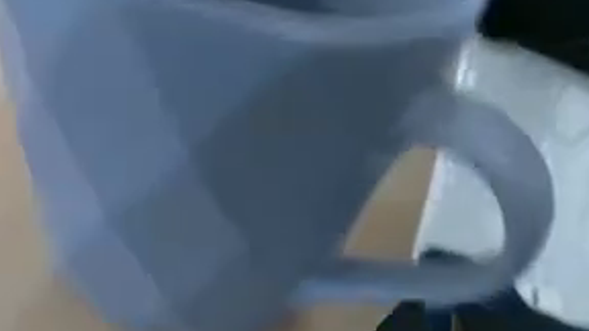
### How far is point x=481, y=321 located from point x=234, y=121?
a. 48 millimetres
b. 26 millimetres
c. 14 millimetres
a

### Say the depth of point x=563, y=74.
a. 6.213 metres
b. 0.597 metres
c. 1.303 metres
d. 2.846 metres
b

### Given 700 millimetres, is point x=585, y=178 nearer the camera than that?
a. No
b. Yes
b

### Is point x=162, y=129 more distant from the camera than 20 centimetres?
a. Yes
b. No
b

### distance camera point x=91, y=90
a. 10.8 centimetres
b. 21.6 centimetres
a

